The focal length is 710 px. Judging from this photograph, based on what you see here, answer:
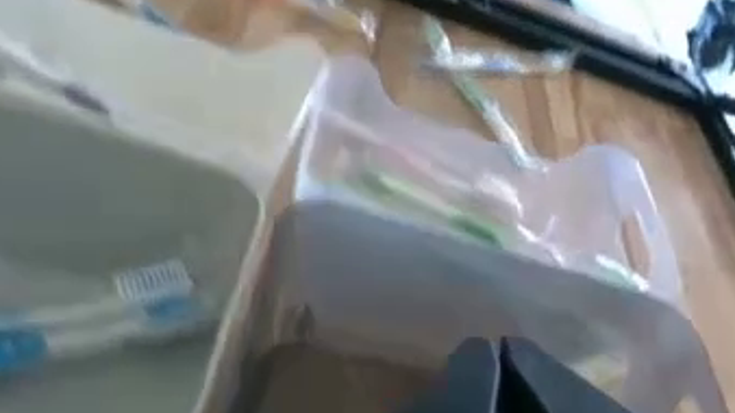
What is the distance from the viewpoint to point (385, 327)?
340 mm

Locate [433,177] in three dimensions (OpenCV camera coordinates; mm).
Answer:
(45, -19, 475)

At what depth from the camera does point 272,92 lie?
42.3 cm

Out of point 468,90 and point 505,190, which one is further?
point 468,90

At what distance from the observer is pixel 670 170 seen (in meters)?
0.62

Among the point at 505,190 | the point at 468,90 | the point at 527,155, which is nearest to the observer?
the point at 505,190

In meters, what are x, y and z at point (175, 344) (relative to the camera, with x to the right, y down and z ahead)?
(-0.080, 0.058, 0.305)

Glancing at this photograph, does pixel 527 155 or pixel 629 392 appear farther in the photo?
pixel 527 155

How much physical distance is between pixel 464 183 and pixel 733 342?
0.21 meters

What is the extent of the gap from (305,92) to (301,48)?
0.95 inches

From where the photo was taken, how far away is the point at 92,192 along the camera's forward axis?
0.990 ft

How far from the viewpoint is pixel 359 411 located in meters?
0.32

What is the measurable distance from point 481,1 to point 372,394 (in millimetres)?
503

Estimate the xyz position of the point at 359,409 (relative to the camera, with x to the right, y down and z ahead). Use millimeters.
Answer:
(-3, 93, 321)

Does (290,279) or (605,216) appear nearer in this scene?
(290,279)

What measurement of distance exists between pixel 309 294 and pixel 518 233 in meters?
0.18

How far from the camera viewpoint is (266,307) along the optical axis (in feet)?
1.01

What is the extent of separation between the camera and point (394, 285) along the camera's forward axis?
0.32m

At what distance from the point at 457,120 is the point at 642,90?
11.12 inches

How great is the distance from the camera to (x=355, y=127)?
47.4 cm

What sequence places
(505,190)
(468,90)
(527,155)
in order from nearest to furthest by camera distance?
(505,190) < (527,155) < (468,90)

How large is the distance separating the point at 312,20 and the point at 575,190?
0.28 metres

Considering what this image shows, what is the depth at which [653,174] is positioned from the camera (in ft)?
1.97
